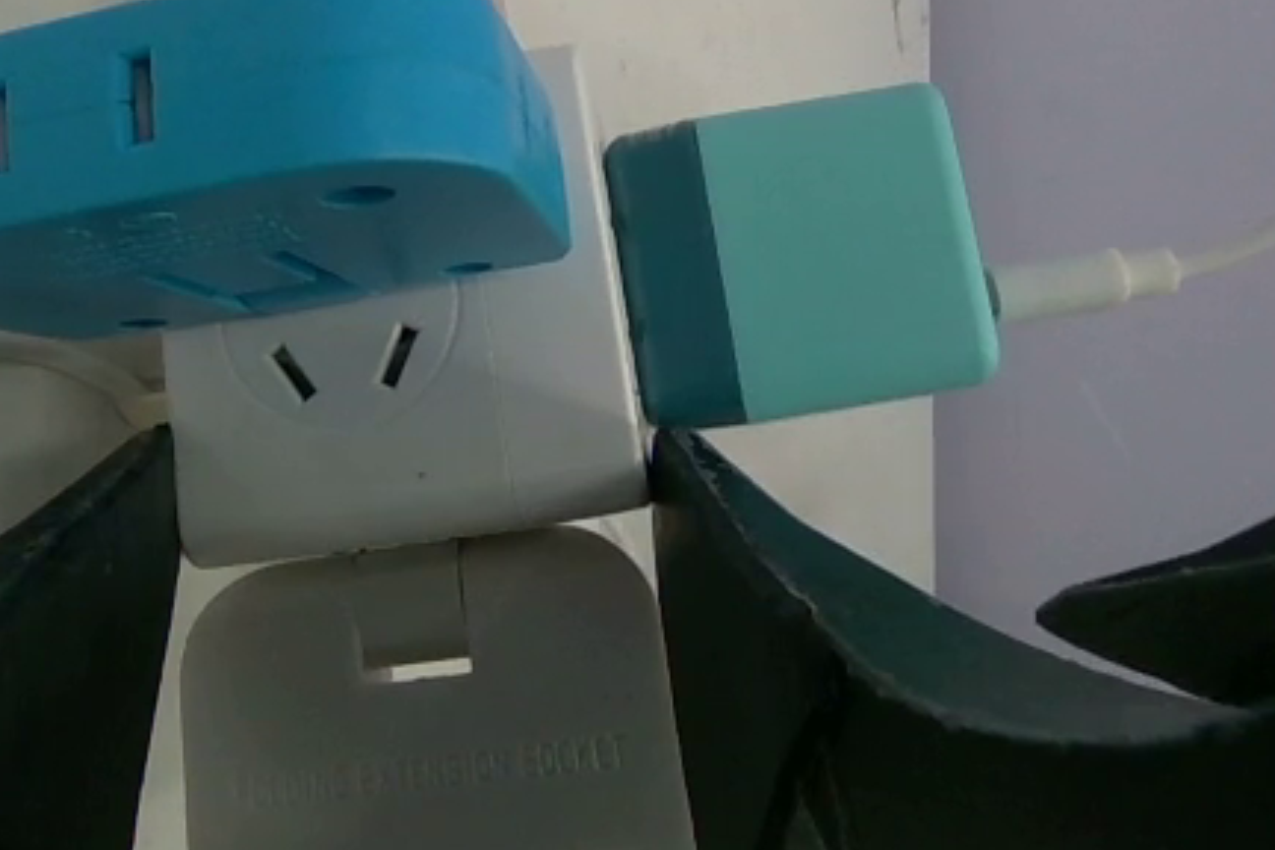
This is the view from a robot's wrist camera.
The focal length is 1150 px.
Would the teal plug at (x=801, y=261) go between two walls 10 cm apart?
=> Yes.
